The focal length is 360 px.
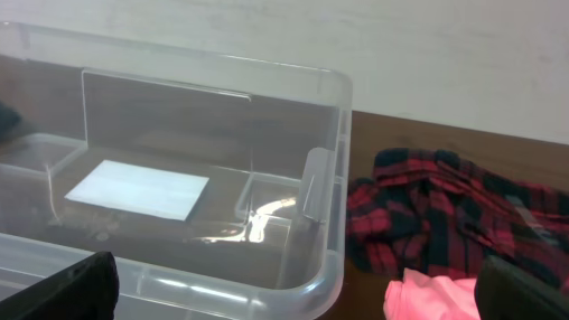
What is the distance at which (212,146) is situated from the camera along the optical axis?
0.405 m

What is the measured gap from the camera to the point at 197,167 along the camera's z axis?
1.350 ft

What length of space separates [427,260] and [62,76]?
0.406 metres

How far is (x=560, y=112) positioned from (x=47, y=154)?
2.400ft

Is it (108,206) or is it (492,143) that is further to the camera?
(492,143)

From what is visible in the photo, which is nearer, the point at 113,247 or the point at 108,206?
the point at 113,247

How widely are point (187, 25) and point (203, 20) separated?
28 mm

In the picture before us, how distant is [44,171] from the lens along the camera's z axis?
14.88 inches

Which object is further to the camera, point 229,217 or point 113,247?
point 229,217

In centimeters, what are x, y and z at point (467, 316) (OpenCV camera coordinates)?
(12.9, 11.0, 25.3)

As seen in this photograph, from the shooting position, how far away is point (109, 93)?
1.280ft

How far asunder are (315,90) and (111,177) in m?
0.228

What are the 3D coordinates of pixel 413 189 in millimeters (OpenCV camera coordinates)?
(128, 29, 356)

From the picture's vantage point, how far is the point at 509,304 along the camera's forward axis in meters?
0.081

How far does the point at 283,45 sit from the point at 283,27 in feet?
0.091

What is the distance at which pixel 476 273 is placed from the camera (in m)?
0.286

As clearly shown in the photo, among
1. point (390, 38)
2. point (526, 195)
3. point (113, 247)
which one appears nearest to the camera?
point (113, 247)

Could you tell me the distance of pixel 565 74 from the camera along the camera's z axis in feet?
1.776

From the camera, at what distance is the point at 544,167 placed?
517mm

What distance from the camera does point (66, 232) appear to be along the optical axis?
1.031 ft

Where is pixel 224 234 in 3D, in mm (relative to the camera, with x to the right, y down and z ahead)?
(-54, 67, 331)

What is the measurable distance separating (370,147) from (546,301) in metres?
0.454

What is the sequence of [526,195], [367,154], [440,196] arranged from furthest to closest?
1. [367,154]
2. [526,195]
3. [440,196]
